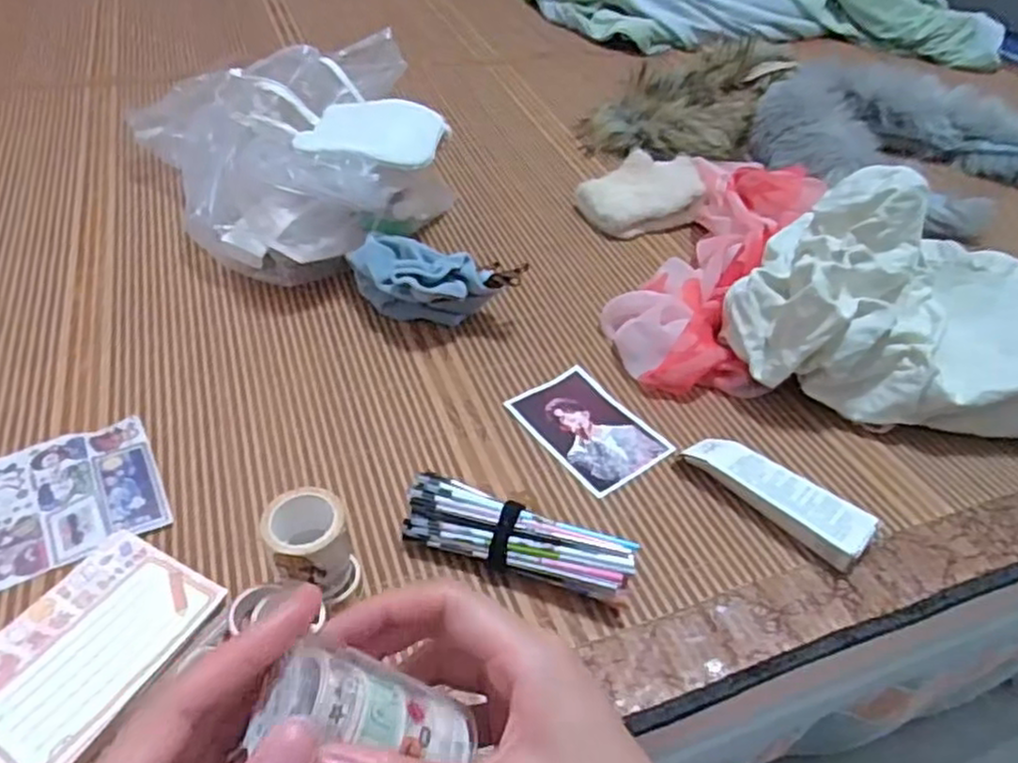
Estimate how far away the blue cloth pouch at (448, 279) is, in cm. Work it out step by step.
Endpoints: (357, 248), (518, 284)
True size ≈ 13.3 cm
Size in the image = √((518 - 357)² + (284 - 248)²) = 165 px
Focal length ≈ 720 px
Depth = focal length × true size / size in the image = 720 × 13.3 / 165 = 58.0 cm
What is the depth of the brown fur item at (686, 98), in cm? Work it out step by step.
Endpoints: (577, 135), (797, 64)
True size ≈ 29.8 cm
Size in the image = √((797 - 577)² + (135 - 64)²) = 231 px
Depth = focal length × true size / size in the image = 720 × 29.8 / 231 = 92.9 cm
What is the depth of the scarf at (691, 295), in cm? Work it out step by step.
Endpoints: (740, 163), (667, 396)
True size ≈ 22.0 cm
Size in the image = √((740 - 667)² + (396 - 163)²) = 244 px
Depth = focal length × true size / size in the image = 720 × 22.0 / 244 = 64.9 cm
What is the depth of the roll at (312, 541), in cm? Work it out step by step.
Endpoints: (326, 489), (326, 596)
True size ≈ 5.5 cm
Size in the image = 596 - 489 = 107 px
Depth = focal length × true size / size in the image = 720 × 5.5 / 107 = 37.0 cm
